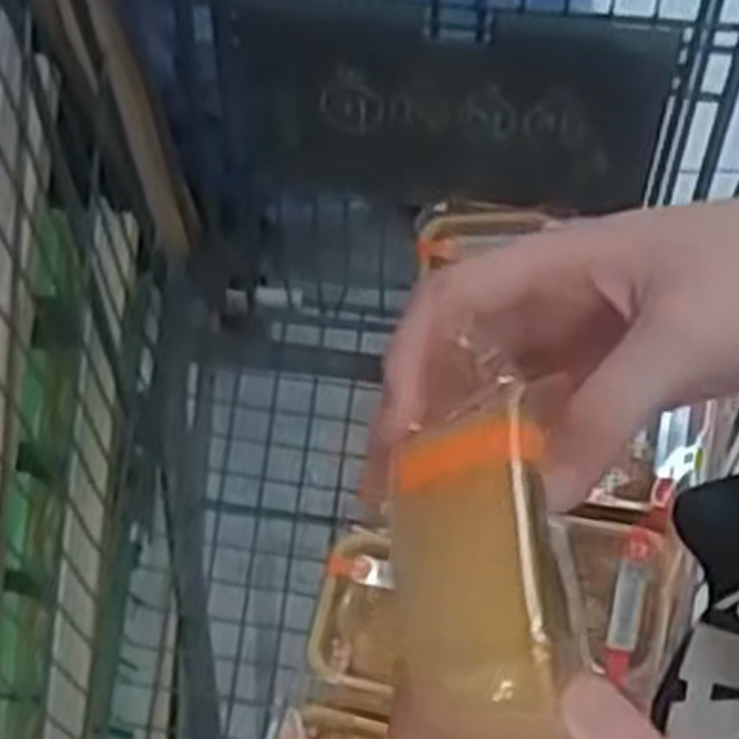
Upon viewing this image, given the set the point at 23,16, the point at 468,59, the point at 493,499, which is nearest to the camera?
the point at 493,499

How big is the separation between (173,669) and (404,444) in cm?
62.4

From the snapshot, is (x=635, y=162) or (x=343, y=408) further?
(x=343, y=408)

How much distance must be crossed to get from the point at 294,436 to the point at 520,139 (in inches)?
11.73

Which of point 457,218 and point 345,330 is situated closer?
point 457,218

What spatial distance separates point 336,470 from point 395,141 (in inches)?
10.55

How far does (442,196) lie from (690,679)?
1.510 feet

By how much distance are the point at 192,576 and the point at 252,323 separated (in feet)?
0.652

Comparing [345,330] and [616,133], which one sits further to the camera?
[345,330]

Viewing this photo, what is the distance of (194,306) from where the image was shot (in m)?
0.981

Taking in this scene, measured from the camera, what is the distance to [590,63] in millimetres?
743

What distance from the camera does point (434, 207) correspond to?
86.1 centimetres

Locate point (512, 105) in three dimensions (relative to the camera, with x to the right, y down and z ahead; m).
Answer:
(0.085, -0.157, 0.772)

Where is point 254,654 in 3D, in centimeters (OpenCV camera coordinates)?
(-8.2, 20.3, 90.9)

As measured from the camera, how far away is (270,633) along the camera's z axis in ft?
2.998

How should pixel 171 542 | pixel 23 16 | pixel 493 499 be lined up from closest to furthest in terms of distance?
pixel 493 499 < pixel 23 16 < pixel 171 542

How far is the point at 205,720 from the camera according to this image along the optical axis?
0.890m

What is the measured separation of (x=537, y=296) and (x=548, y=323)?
15 mm

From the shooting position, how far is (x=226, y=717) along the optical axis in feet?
2.928

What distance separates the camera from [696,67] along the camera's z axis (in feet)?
2.447

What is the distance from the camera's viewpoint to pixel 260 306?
3.239ft

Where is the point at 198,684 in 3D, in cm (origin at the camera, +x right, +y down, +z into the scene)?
(-12.1, 22.2, 89.6)

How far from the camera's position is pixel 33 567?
855 millimetres
